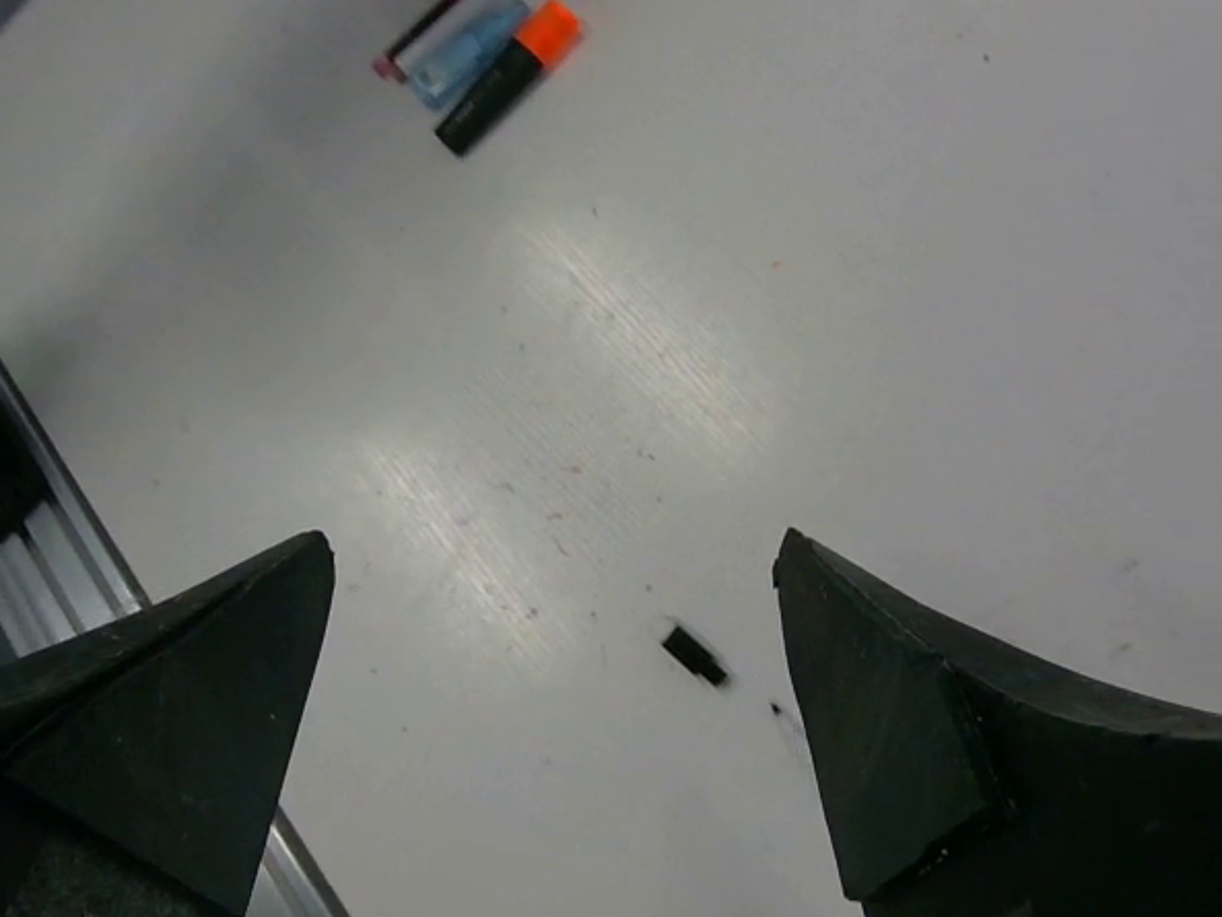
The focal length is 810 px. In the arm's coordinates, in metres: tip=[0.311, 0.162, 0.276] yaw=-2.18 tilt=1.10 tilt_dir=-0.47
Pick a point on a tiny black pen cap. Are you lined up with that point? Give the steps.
Tiny black pen cap: pixel (695, 656)
Spot straight below the gripper: (718, 598)
Error right in the picture ≈ -0.011 m
Error up in the picture ≈ -0.027 m
Picture right, in the arm's axes = (cos(yaw), sin(yaw)) = (cos(-2.18), sin(-2.18)) = (-0.572, -0.820)
Picture up, in the arm's axes = (-sin(yaw), cos(yaw)) = (0.820, -0.572)
Move = error right × picture right + error up × picture up = -0.011 × (-0.572, -0.820) + (-0.027) × (0.820, -0.572) = (-0.016, 0.024) m
Target = tip + move = (0.311, 0.162) + (-0.016, 0.024) = (0.295, 0.186) m
Distance to move = √((-0.016)² + 0.024²) = 0.029 m
Lined up (within 0.02 m)? 0.029 ≥ 0.02, so no
